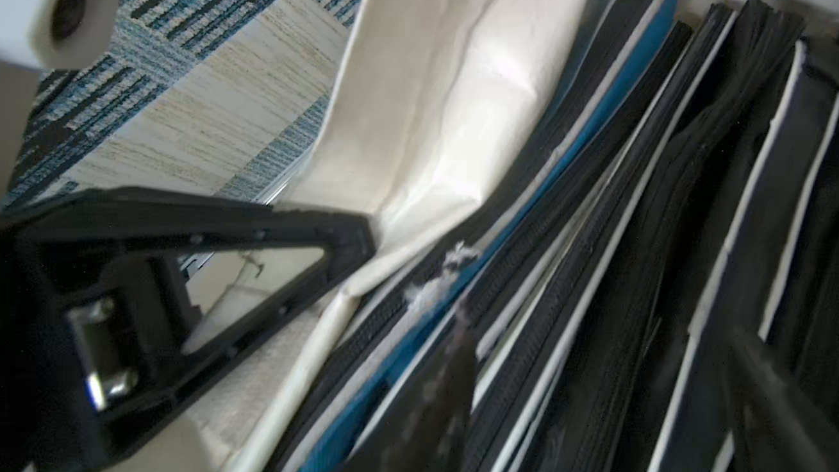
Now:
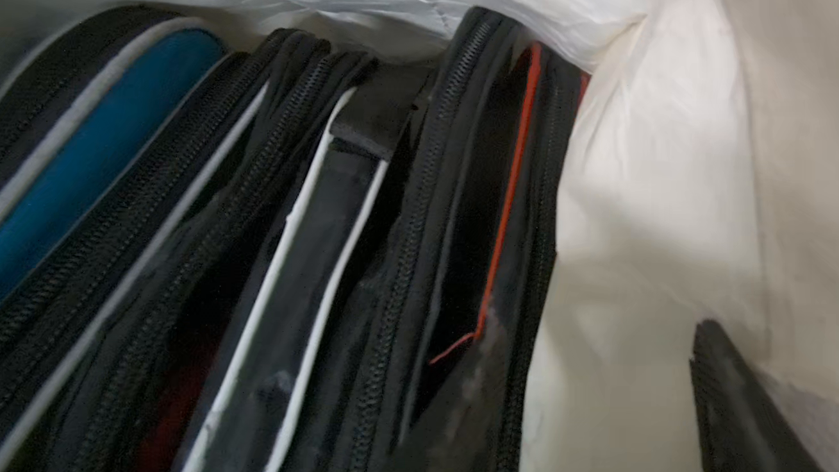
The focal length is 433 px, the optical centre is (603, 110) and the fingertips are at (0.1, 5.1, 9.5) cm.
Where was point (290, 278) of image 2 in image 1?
[777, 163]
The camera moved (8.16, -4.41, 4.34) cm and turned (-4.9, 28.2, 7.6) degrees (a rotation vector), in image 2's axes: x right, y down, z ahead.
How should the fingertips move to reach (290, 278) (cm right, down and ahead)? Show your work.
Same point in image 1: (777, 163)
Lens distortion: small
Without the rotation = (777, 163) rotated by (4.9, -28.2, -7.6) degrees = (558, 115)
Parallax in x = 558 - 290 = 268 px
Pixels from centre = 558 - 603 = -45 px
Depth = (focal length * move right - pixels from centre * move ahead) / parallax = (433 * 8.16 - (-45) * 4.34) / 268 = (3533.28 - (-195.3)) / 268 = 3728.58 / 268 = 13.9 cm
Right of the camera: about -10.1 cm
Down from the camera: about 5.0 cm
From the fingertips = (right, down, depth) - fingertips = (-10.1, 5.0, 13.9) - (0.1, 5.1, 9.5) = (-10.2, -0.1, 4.4) cm
Between the fingers? no
